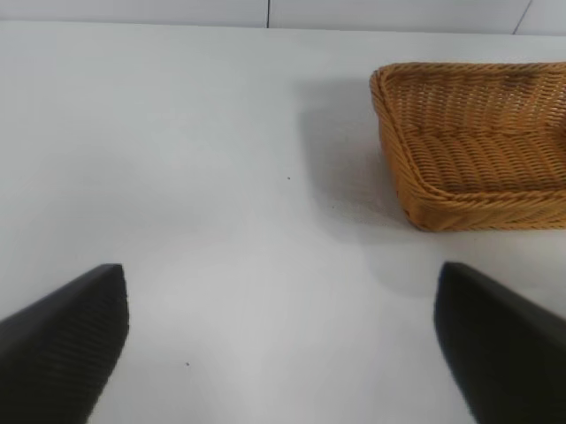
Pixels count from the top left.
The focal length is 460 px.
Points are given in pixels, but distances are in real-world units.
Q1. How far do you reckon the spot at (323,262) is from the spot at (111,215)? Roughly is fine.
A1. The distance from the spot at (323,262) to the spot at (111,215) is 0.21 meters.

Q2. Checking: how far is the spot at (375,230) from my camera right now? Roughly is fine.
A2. The spot at (375,230) appears at a camera distance of 0.46 meters.

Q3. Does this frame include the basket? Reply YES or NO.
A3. YES.

